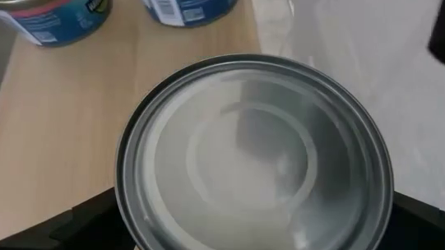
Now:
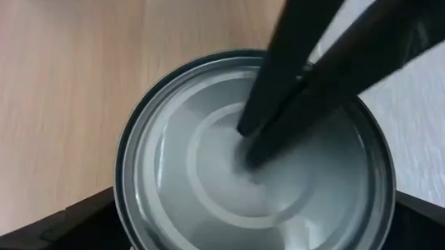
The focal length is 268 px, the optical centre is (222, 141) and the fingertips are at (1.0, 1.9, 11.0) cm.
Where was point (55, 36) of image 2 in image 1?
[65, 85]
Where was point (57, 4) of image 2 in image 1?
[66, 58]
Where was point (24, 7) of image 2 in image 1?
[38, 62]
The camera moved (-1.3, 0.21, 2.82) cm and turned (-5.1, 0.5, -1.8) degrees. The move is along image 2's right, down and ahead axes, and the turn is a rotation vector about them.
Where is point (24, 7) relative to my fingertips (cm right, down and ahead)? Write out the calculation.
Same point in image 1: (38, 62)
Lens distortion: small
Without the rotation = (38, 62) rotated by (5.1, -0.5, 1.8) degrees = (32, 29)
Shift in y = 29 - 7 = 22 px
Pixels from centre = 29 - 141 = -112 px
Depth = (focal length * move down - pixels from centre * move ahead) / shift = (268 * 0.21 - (-112) * 2.82) / 22 = (56.28 - (-315.84)) / 22 = 372.12 / 22 = 16.9 cm
Right of the camera ~ -12.7 cm
Down from the camera ~ -8.6 cm
From the fingertips = (right, down, depth) - fingertips = (-12.7, -8.6, 16.9) - (1.0, 1.9, 11.0) = (-13.7, -10.5, 5.9) cm
Is that point where the fingertips would close? no
